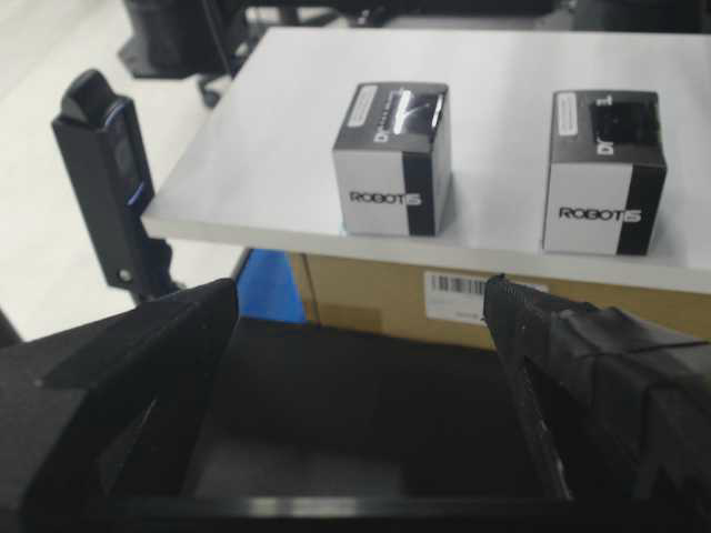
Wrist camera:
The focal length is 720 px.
depth from camera for the point at (349, 202)
(Unit: cm) Reply in plain English. Answer: It's roughly 36.4cm from the lens.
is the barcode label at pixel (453, 298) behind the point at (422, 248) depth-wise Answer: yes
how far away is the point at (108, 162) from the camera in this shot
(Unit: cm) Reply in plain English. Answer: The point at (108, 162) sits about 38.3cm away.
Checking: how far is the point at (463, 237) from my camera right now in cm? Reply in plain English. Answer: 36.9cm from the camera.
Estimate depth: the point at (24, 94). (Unit: cm) Reply in plain English. Answer: That's 200.4cm.
Depth reading at the point at (678, 163) in cm? Reply in plain English. Answer: Its depth is about 38.8cm.
Calculate the distance from the barcode label at pixel (453, 298) to the point at (108, 162). (Unit: cm) Reply in plain English. Answer: roughly 20.9cm
The point at (416, 176) — depth in cm? Reply in plain English. Answer: Maybe 34.3cm.
